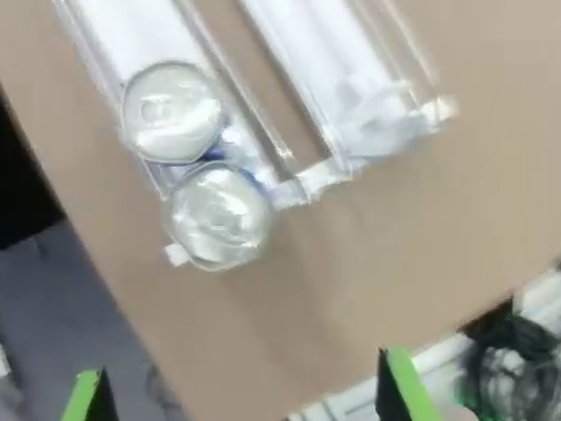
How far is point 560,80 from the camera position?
0.37m

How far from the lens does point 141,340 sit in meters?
0.37

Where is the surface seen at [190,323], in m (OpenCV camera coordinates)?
(-0.071, 0.090, 0.375)

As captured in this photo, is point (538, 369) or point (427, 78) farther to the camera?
point (538, 369)

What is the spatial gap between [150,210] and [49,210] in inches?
24.49

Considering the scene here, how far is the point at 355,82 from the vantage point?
35.9 centimetres

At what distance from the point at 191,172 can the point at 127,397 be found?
1.31 m

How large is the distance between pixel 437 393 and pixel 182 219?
1.397ft

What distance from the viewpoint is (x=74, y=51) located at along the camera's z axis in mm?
350

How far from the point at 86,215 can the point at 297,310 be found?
0.602 feet

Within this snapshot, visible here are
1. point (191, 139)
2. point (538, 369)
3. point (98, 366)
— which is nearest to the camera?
point (191, 139)

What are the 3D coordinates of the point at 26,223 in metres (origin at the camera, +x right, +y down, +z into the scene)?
(-0.503, 0.022, 0.874)

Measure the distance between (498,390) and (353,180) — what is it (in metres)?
0.34

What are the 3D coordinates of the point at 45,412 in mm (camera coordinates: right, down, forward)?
(-743, 642, 1329)

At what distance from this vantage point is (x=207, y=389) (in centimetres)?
38.1

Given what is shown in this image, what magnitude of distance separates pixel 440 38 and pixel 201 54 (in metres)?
0.19

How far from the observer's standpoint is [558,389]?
0.50 m

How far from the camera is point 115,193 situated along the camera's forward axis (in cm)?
36.2

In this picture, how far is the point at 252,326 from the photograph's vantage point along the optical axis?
378mm

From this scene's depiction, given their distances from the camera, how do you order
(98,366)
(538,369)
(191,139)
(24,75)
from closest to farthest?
(191,139) → (24,75) → (538,369) → (98,366)

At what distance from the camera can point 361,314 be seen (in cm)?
38.1

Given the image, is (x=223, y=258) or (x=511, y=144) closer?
(x=223, y=258)

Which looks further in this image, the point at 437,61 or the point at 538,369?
the point at 538,369
